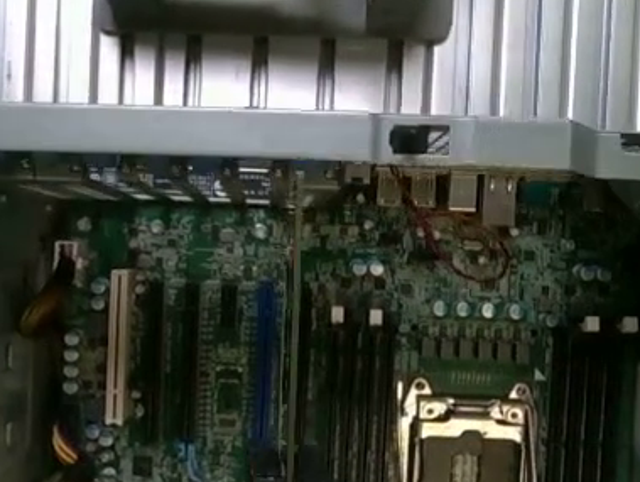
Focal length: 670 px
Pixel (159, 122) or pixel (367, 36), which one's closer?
pixel (159, 122)
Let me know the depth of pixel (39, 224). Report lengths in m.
0.341
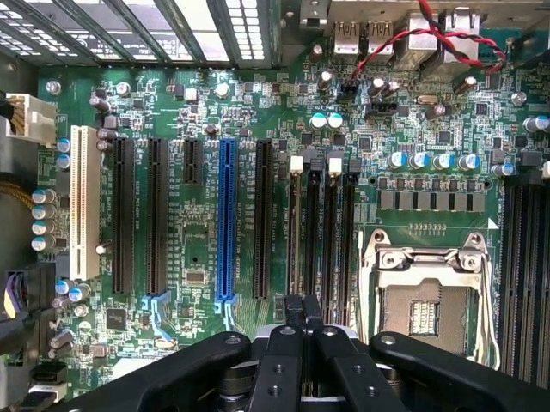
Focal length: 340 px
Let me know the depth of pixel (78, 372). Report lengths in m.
0.202
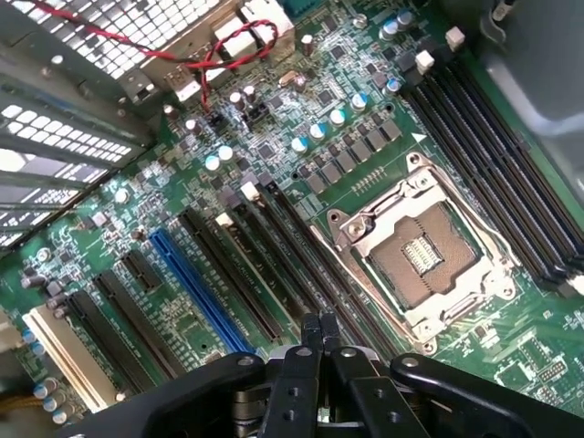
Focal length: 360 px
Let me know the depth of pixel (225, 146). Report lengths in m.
0.199
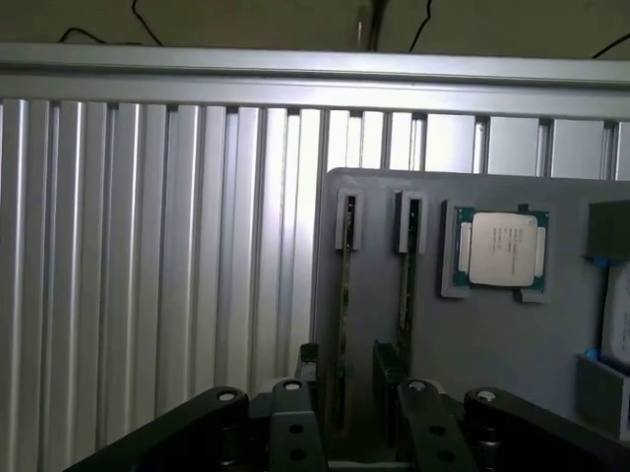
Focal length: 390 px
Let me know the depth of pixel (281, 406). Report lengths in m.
0.095
